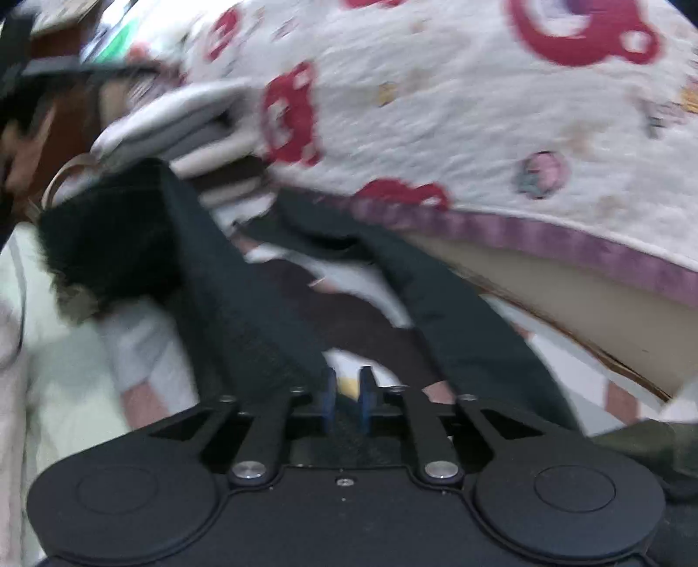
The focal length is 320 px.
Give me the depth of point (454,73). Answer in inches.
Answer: 14.5 inches
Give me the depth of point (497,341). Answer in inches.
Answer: 12.7 inches
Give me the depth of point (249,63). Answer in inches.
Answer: 24.9 inches
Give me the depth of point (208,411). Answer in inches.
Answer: 3.1 inches
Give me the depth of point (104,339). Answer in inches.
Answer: 12.4 inches
